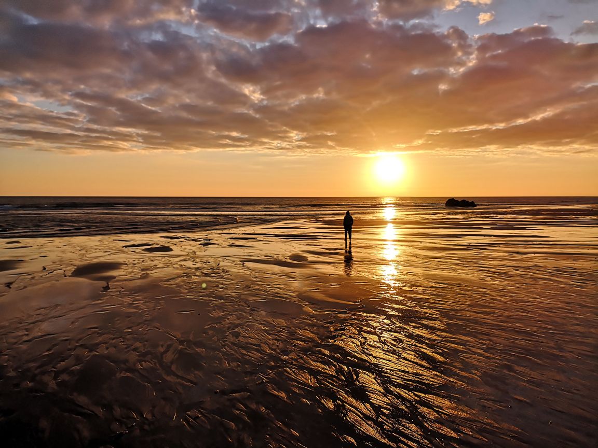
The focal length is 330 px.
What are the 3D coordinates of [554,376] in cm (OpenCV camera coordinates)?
(407, 242, 523)

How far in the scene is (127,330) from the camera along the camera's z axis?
23.7 ft

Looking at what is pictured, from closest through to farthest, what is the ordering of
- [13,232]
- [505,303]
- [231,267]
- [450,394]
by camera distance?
1. [450,394]
2. [505,303]
3. [231,267]
4. [13,232]

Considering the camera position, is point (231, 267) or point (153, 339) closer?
point (153, 339)

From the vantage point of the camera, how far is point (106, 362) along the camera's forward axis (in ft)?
19.1

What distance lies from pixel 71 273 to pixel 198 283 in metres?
5.66

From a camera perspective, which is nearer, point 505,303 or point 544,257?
point 505,303

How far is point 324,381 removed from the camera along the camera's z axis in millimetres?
5191

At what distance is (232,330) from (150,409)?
8.94 ft

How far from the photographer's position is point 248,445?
12.9 ft

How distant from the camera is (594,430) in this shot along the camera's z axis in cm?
403

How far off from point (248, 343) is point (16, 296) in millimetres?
7973

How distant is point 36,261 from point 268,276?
37.5 ft

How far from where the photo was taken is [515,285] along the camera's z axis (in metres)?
10.7

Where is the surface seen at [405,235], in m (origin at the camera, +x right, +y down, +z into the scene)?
(8.62, 0.95, 26.73)

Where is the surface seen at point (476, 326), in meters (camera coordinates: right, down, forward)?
(3.90, 2.26, 7.21)

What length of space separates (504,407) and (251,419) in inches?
136

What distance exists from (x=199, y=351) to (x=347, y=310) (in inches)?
151

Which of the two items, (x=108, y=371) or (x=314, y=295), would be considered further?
(x=314, y=295)

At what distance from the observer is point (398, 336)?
268 inches

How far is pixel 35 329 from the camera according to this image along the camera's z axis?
729 centimetres

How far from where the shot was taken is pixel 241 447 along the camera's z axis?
3.91m

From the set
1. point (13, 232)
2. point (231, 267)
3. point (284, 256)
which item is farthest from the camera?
point (13, 232)
